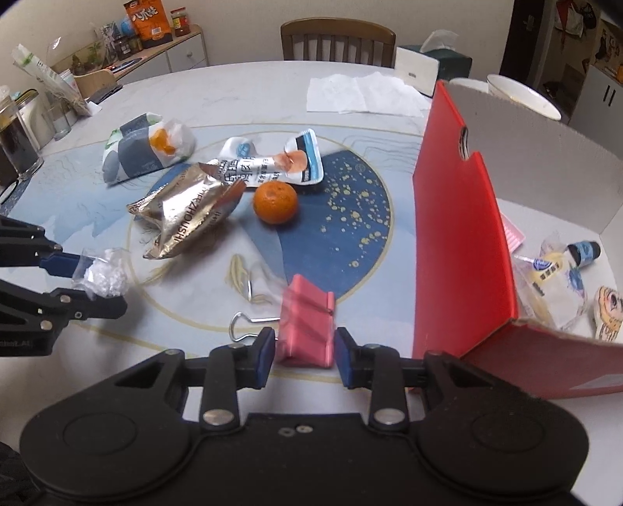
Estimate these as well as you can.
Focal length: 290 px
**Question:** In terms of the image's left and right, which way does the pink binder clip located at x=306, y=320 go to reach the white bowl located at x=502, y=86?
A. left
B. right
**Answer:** B. right

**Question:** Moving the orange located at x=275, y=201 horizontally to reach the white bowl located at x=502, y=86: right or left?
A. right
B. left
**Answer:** A. right

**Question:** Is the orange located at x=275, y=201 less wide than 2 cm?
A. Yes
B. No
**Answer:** B. No

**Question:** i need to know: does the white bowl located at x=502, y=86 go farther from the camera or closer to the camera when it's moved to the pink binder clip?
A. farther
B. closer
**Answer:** B. closer

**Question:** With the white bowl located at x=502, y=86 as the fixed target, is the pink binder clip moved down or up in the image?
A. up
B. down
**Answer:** A. up

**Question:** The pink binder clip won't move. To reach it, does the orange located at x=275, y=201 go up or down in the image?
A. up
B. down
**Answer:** B. down

